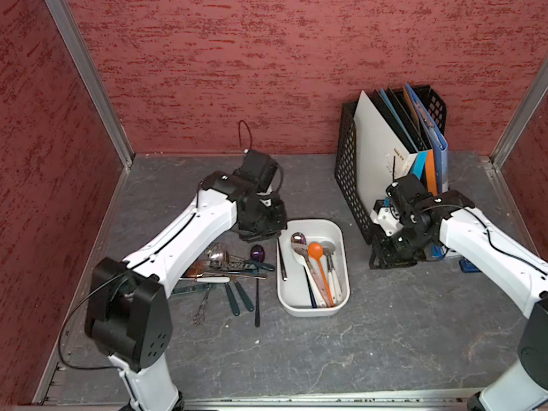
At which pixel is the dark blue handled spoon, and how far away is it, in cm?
(298, 239), 101.4 cm
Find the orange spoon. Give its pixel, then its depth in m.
(315, 250), 0.996 m
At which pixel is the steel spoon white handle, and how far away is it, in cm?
(328, 246), 101.0 cm
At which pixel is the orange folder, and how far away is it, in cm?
(431, 164), 87.4 cm
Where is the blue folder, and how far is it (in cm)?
(441, 146), 84.6 cm
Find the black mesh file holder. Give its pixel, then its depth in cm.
(435, 99), 101.7 cm
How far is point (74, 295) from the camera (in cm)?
98.0
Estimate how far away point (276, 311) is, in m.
0.911
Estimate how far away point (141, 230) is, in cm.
105.3
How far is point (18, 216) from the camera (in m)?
0.779
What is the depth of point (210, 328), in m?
0.883
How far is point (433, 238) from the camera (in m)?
0.632
